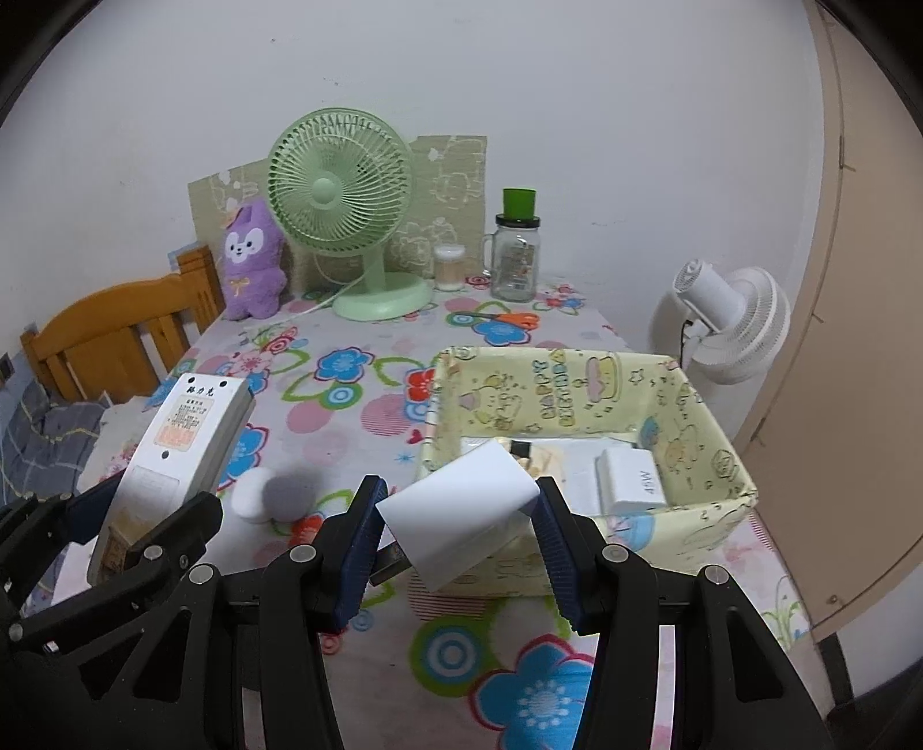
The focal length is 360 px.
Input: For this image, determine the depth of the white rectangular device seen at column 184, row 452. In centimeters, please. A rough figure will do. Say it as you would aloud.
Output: eleven centimetres
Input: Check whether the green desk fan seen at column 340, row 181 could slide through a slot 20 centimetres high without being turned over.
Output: nope
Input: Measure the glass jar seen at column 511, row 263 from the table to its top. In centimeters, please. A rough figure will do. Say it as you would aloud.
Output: twelve centimetres
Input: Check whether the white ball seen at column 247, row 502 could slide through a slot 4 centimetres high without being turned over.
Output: yep
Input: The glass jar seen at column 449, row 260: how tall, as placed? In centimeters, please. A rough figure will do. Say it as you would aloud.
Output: seven centimetres
